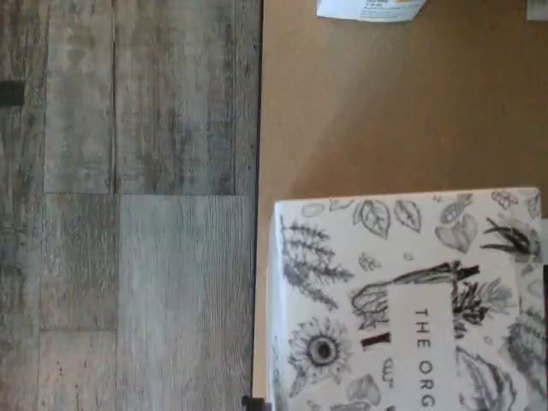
Distance, the tan shelf board at pixel (385,111) to the spot at pixel (452,58)? No need to be exact.

51 millimeters or so.

Depth to the tan shelf board at pixel (385,111), please. No need to be exact.

About 306 millimeters.

How far is the spot at pixel (113,344) from me, looking through this camera? No need to be exact.

About 366 millimeters.

Does the spot at pixel (369,93) or the spot at pixel (141,55) sit farther from the camera?

Farther: the spot at pixel (141,55)

Is the spot at pixel (452,58) in excess of 150 millimeters from the lens? Reply YES or NO.

YES

Is the spot at pixel (224,294) in excess of 700 millimeters from the lens? Reply YES or NO.

NO

